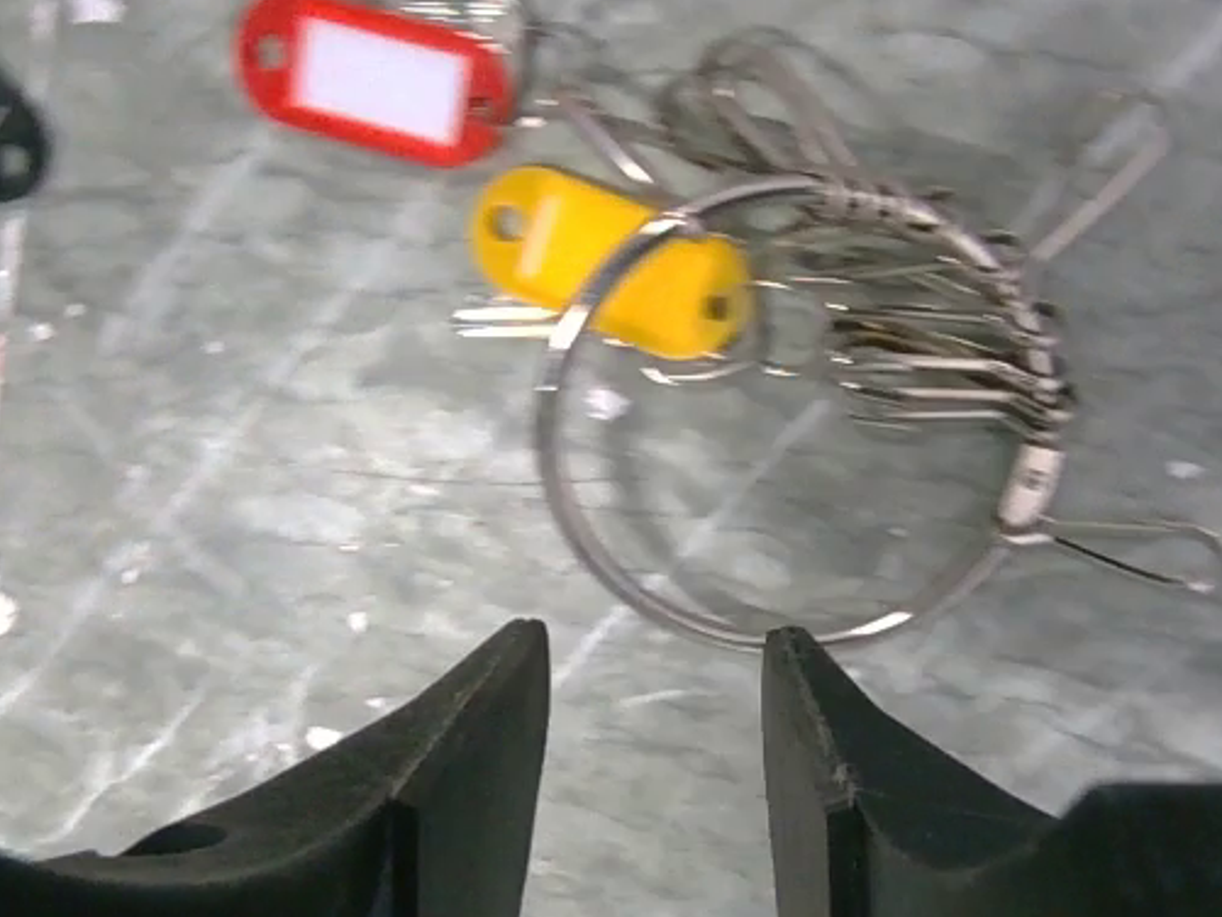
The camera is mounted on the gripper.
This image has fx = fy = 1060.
The vertical direction in the picture that takes the orange-yellow tagged key at (x=552, y=223) to the red-tagged key at (x=364, y=76) is up.
The horizontal direction the orange-yellow tagged key at (x=552, y=223) must move in the image to reach the red-tagged key at (x=364, y=76) is left.
